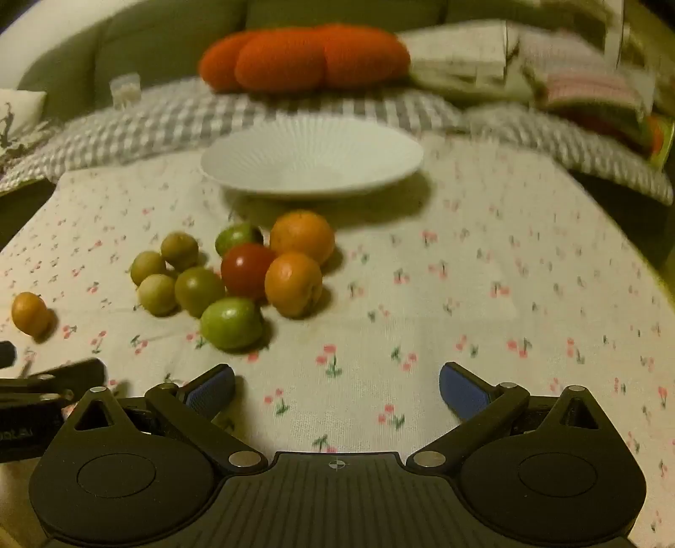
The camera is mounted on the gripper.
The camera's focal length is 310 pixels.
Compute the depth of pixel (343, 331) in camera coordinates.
16 cm
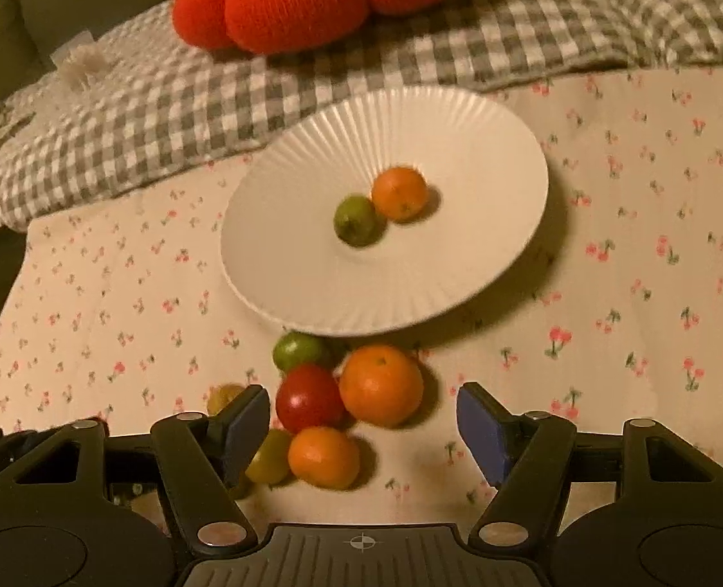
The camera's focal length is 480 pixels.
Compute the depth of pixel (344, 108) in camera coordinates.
35 cm
